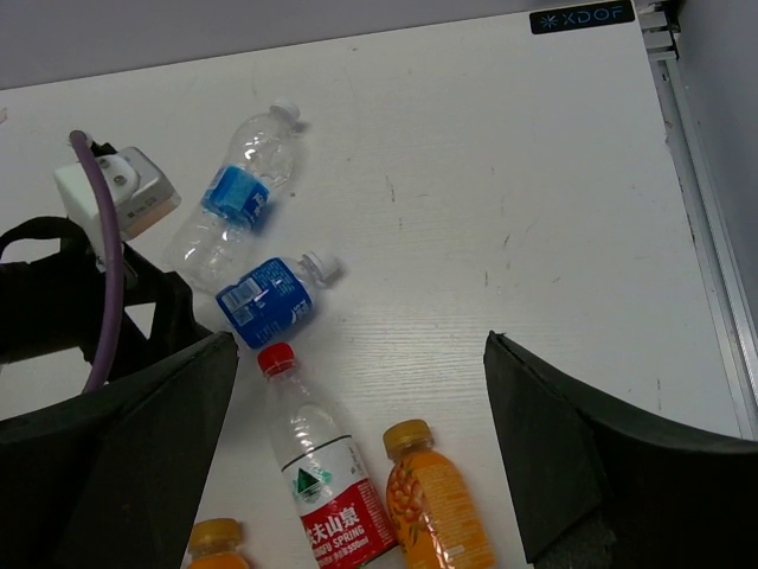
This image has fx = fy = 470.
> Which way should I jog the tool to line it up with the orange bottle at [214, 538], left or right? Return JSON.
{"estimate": "left"}
